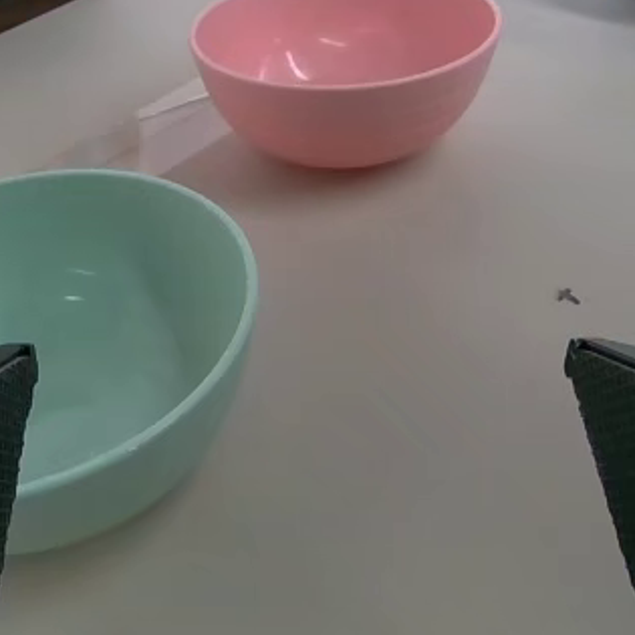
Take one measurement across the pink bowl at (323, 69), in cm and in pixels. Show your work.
True size ≈ 11.2 cm
Opposite edges: (200, 69), (486, 69)
Apparent size = 486 − 200 = 286 px
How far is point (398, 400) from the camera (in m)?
0.241
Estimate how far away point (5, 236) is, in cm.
27.2
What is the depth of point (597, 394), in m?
0.097
